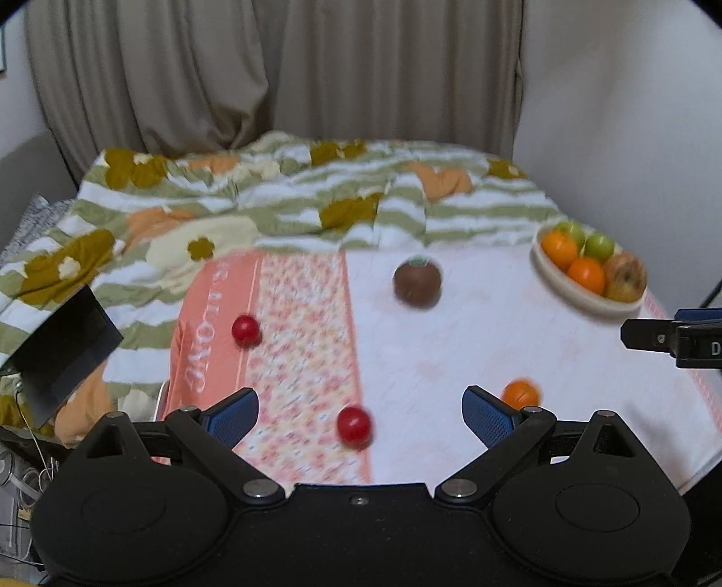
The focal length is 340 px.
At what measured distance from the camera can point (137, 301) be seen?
642mm

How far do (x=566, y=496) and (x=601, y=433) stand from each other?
0.039 m

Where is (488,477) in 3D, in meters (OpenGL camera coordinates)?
(0.028, -0.036, -0.065)

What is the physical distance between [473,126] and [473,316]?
1.433 meters

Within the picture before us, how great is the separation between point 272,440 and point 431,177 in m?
0.914

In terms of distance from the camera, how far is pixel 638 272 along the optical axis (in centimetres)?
33.2

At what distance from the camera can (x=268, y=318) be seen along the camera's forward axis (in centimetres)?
36.1

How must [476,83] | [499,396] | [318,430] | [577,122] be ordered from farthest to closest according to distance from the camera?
[476,83] > [577,122] > [499,396] > [318,430]

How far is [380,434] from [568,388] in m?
0.204

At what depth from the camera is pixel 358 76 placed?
1168 millimetres

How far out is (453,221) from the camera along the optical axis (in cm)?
87.6

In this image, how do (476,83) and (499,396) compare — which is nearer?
(499,396)

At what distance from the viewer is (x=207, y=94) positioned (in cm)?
101.5

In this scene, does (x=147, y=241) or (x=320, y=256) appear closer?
(x=320, y=256)

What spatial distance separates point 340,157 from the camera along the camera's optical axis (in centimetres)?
115.0

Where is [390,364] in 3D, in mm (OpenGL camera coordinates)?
(29, -47, -323)

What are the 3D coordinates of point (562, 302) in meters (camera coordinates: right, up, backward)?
(0.264, 0.016, -0.387)

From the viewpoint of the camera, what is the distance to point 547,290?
40.3 centimetres

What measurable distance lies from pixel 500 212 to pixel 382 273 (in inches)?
26.23

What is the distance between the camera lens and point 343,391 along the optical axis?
301 millimetres

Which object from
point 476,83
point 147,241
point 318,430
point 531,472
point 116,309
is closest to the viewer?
point 531,472

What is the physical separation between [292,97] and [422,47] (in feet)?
1.950

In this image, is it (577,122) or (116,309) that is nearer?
(116,309)
